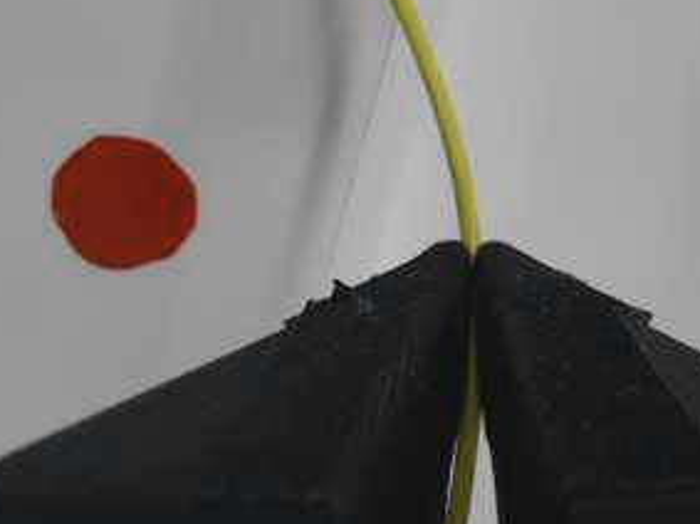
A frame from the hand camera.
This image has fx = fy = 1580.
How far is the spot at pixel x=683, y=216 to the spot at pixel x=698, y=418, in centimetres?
About 11.8 centimetres, straight-line.
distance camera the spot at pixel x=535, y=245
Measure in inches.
Maybe 8.3 inches.
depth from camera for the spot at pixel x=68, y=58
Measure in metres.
The camera is 0.184 metres from the spot at pixel x=68, y=58.
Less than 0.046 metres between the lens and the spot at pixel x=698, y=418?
No
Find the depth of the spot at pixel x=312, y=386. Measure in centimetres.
Around 10.1 centimetres.
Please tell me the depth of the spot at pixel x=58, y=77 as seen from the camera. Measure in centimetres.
The camera is 18.5 centimetres from the spot at pixel x=58, y=77.
